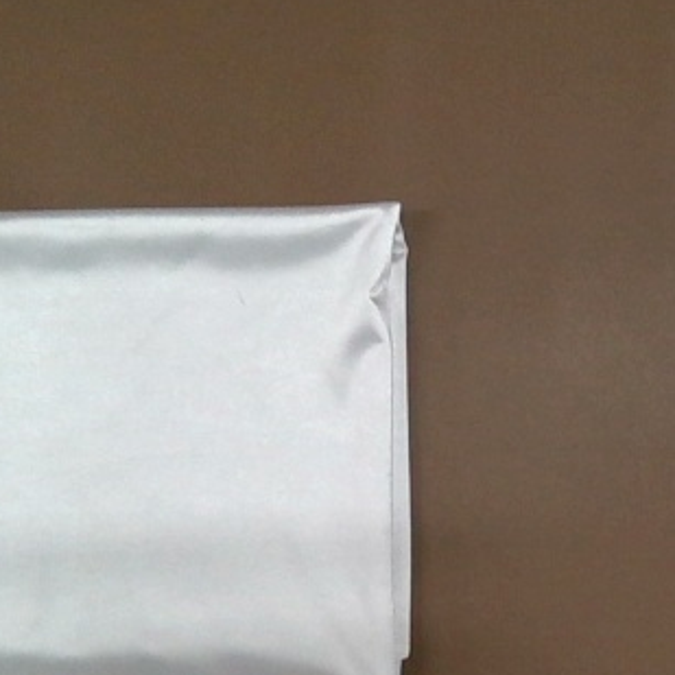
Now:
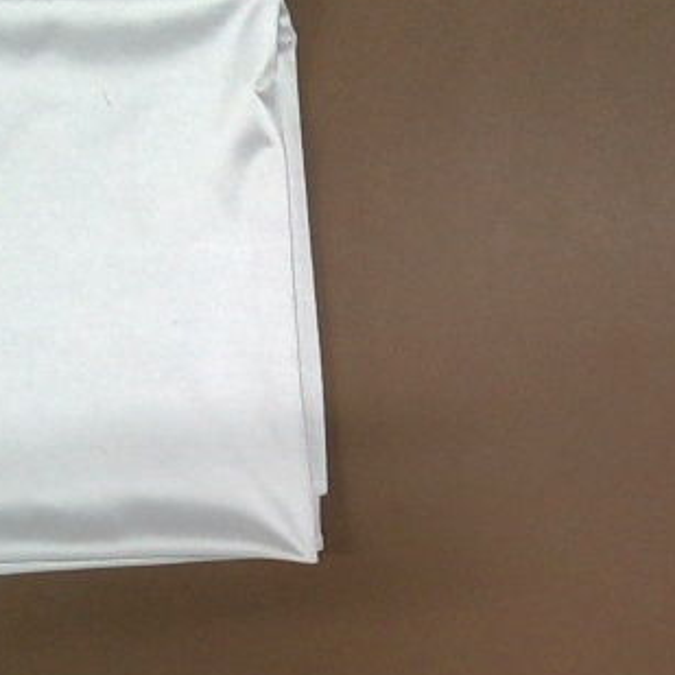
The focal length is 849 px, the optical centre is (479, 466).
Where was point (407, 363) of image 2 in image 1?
[490, 538]
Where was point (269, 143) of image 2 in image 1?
[379, 340]
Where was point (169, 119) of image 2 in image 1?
[292, 316]
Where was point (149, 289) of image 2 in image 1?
[261, 462]
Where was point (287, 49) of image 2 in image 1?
[399, 260]
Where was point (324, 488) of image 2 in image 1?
[406, 652]
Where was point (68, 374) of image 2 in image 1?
[182, 534]
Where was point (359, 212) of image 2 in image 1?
[453, 401]
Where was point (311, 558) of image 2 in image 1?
out of view
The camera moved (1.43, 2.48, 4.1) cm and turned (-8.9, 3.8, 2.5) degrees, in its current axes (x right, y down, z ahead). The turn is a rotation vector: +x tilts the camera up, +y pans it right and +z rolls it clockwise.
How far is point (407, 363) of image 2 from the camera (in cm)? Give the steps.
Match in image 1: (490, 538)
Lens distortion: small
Corrected for the turn = (490, 538) rotated by (8.9, -3.8, -2.5) degrees = (434, 407)
Disparity in y = 407 − 363 = 44 px
Pixels from centre = 407 − 466 = -59 px
Depth = (focal length × move down − pixels from centre × move ahead) ÷ disparity = (849 × 2.48 − (-59) × 4.1) ÷ 44 = (2105.52 − (-241.9)) ÷ 44 = 2347.42 ÷ 44 = 53.4 cm
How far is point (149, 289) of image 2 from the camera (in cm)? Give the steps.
Match in image 1: (261, 462)
Lens distortion: small
Corrected for the turn = (261, 462) rotated by (8.9, -3.8, -2.5) degrees = (194, 339)
Disparity in y = 339 − 289 = 50 px
Pixels from centre = 339 − 466 = -127 px
Depth = (focal length × move down − pixels from centre × move ahead) ÷ disparity = (849 × 2.48 − (-127) × 4.1) ÷ 50 = (2105.52 − (-520.7)) ÷ 50 = 2626.22 ÷ 50 = 52.5 cm
